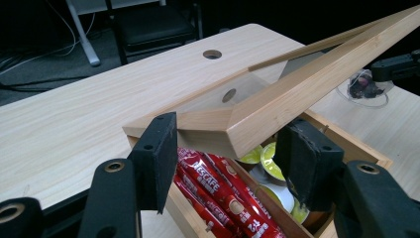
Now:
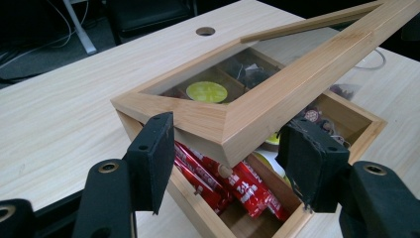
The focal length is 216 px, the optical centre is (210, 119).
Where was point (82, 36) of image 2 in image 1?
[86, 46]
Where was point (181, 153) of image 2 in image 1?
[192, 185]
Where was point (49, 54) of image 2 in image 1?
[51, 62]
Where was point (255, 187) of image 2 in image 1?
[266, 226]
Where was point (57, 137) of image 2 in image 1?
[64, 157]
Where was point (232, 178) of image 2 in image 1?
[243, 215]
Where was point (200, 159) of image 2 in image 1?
[211, 193]
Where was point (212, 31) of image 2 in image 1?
[219, 54]
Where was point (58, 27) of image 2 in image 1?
[63, 36]
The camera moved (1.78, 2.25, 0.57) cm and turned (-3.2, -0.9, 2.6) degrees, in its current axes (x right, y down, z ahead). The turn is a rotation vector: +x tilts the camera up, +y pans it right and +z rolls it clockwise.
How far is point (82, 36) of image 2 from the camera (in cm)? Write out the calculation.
Same point in image 1: (86, 46)
Lens distortion: small
Without the rotation = (86, 46) rotated by (3.2, 0.9, -2.6) degrees = (85, 39)
Parallax in x = 85 - 82 = 3 px, too small to triangulate
Estimated depth ≈ 176.2 cm
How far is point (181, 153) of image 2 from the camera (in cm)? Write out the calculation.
Same point in image 1: (192, 185)
Lens distortion: small
Without the rotation = (192, 185) rotated by (3.2, 0.9, -2.6) degrees = (198, 173)
Parallax in y = 173 - 153 = 20 px
Pixels from centre = 173 - 119 = 54 px
Depth = (focal length * move down - pixels from centre * move ahead) / parallax = (216 * 2.25 - 54 * 0.57) / 20 = (486 - 30.78) / 20 = 455.22 / 20 = 22.8 cm
